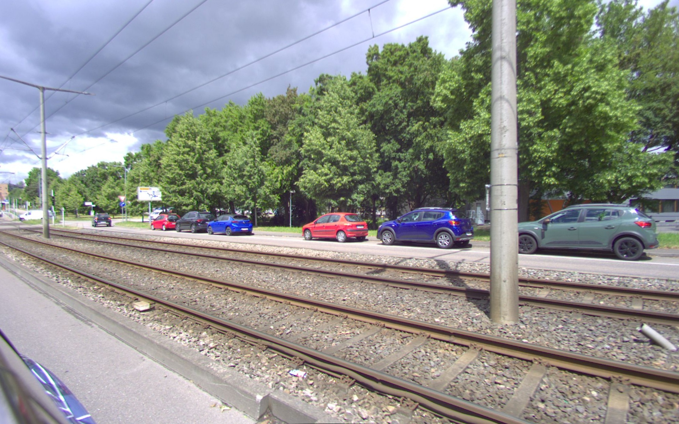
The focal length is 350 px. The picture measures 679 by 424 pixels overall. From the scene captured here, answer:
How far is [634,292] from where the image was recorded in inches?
230

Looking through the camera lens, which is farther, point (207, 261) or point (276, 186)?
point (276, 186)

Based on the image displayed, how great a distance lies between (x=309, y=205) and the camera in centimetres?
4002

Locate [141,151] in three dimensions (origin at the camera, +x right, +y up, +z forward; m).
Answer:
(-32.76, 9.84, 60.00)

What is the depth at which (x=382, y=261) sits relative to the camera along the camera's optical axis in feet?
32.7

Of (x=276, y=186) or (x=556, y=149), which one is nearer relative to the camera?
(x=556, y=149)

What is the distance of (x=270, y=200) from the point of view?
33.4 meters

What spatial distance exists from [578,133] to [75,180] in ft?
300

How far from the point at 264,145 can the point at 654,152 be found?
29258 mm

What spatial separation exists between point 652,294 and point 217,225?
75.7ft

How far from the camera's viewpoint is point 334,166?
69.2ft

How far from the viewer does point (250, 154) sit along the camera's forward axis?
29.1 m

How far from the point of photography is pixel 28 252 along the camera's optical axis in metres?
16.6

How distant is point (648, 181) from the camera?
479 inches

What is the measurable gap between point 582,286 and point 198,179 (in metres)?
32.5

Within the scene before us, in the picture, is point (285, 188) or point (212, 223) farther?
point (285, 188)

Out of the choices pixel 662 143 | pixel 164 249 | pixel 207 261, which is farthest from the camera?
pixel 662 143

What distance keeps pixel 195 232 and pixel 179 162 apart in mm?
9695

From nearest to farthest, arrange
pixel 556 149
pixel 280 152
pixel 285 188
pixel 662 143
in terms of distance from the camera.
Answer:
pixel 556 149, pixel 662 143, pixel 280 152, pixel 285 188

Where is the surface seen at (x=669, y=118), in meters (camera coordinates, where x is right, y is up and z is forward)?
(18.22, 4.84, 19.14)

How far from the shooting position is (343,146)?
67.6 feet

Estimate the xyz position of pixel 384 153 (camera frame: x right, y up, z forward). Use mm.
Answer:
(3886, 4284, 27130)

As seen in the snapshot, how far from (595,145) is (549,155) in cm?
180
